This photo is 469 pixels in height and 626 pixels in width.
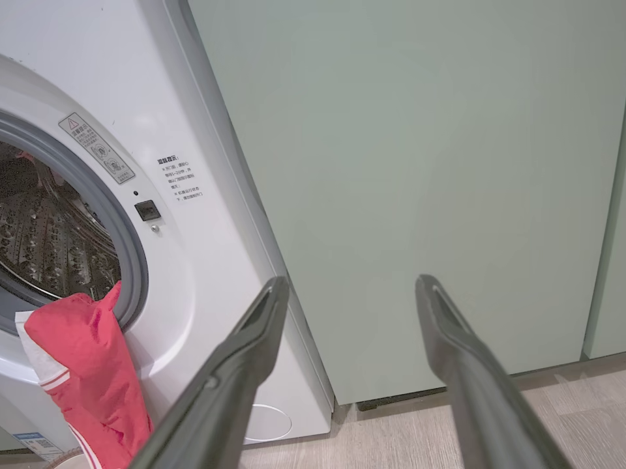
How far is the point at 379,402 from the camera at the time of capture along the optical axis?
583 mm

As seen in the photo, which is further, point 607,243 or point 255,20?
point 607,243

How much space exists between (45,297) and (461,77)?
28.77 inches

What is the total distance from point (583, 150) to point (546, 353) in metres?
0.335

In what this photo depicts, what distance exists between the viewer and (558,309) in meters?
0.434

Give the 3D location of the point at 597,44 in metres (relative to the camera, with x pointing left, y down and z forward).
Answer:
(-0.289, -0.196, 0.298)

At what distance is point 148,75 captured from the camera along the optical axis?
0.332 m

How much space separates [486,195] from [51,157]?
0.504 metres

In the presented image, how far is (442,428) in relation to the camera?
1.757 feet

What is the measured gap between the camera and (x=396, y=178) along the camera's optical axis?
370mm

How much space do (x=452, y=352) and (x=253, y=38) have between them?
0.341 meters

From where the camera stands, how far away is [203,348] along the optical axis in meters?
0.481

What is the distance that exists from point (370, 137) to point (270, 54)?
127mm

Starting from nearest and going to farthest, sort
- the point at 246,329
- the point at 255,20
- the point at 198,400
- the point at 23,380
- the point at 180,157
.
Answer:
1. the point at 198,400
2. the point at 246,329
3. the point at 255,20
4. the point at 180,157
5. the point at 23,380

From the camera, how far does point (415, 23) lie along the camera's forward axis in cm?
30.6

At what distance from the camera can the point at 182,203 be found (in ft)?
1.261

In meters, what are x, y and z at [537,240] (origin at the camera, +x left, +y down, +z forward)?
(-0.298, 0.007, 0.391)

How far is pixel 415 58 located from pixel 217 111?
21.1cm

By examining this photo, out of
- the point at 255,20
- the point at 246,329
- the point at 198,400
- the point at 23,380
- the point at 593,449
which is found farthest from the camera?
the point at 23,380

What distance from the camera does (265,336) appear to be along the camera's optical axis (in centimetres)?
8.4

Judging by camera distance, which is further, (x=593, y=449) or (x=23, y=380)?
(x=23, y=380)

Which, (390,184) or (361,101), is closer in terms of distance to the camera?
(361,101)

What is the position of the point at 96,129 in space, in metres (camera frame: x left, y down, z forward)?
(0.231, -0.111, 0.375)
